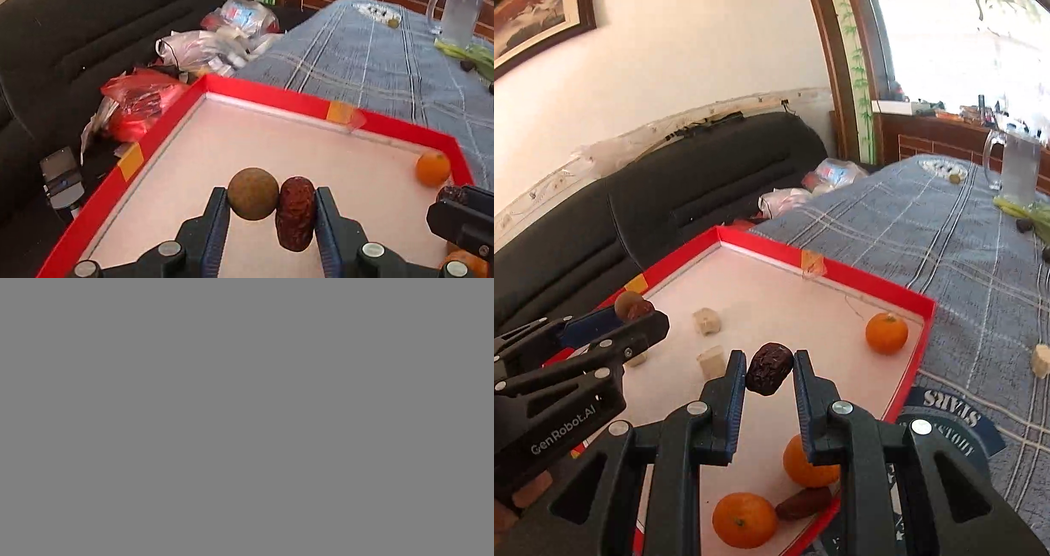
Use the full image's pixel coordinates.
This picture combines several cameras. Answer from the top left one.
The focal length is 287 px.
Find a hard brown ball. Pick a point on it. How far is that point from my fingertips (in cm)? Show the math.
Where the fingertips would meet: at (268, 198), depth ≈ 13.1 cm
Hard brown ball: at (253, 193), depth ≈ 10.7 cm
Ahead = object depth - fingertip depth = 10.7 - 13.1 = -2.4 cm
Right of the fingertips ≈ -0.6 cm
Down from the fingertips ≈ -0.8 cm
Straight-line distance = √(ahead² + right² + down²) = √((-2.4)² + (-0.6)² + (-0.8)²) = 2.6 cm
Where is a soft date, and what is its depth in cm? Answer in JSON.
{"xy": [296, 220], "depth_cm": 10.4}
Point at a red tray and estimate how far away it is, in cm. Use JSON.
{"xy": [161, 144], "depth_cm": 21.7}
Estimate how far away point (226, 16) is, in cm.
96.8
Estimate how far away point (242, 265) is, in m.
0.154
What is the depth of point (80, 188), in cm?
47.1
